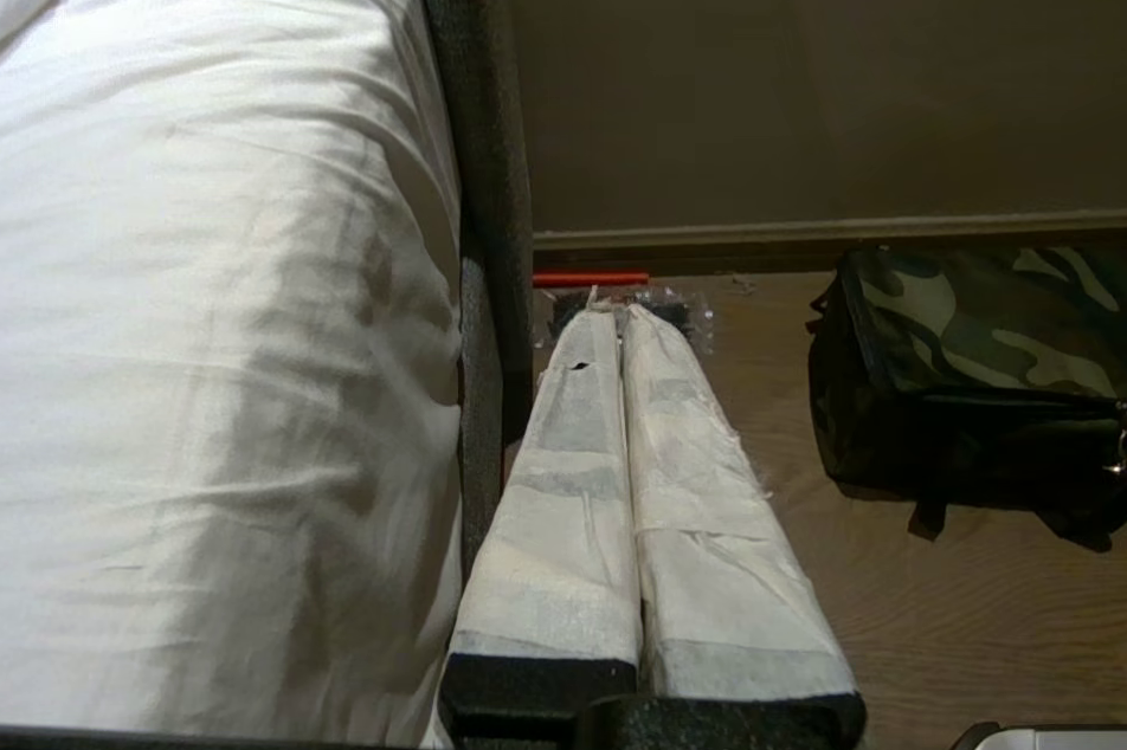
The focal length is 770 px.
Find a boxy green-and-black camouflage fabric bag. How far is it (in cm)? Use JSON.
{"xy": [1013, 367], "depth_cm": 69.4}
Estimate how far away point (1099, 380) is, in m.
0.683
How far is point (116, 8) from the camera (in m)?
0.353
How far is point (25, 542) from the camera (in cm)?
19.2
